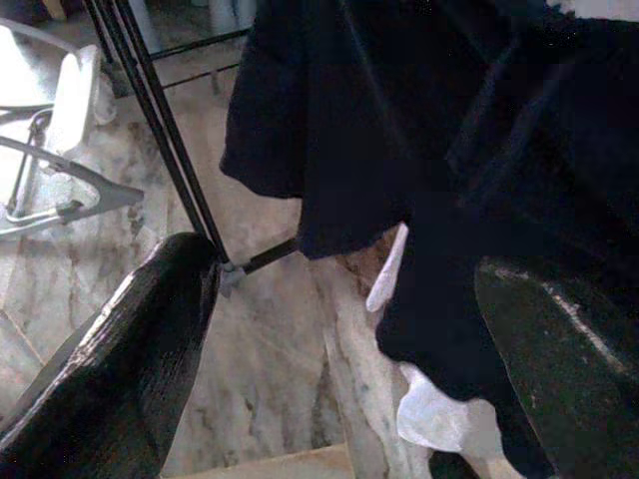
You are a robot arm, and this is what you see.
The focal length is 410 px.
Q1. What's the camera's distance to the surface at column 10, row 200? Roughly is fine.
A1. 908 millimetres

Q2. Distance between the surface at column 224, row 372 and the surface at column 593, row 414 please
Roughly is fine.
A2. 750 millimetres

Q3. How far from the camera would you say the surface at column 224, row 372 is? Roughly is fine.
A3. 745 millimetres

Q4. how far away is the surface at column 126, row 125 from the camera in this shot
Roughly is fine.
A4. 1063 millimetres

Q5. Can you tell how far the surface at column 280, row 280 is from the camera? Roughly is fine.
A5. 851 millimetres

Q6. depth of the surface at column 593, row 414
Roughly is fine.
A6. 63 millimetres

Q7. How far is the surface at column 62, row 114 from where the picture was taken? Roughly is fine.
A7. 827 millimetres

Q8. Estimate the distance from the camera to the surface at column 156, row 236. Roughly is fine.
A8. 891 millimetres

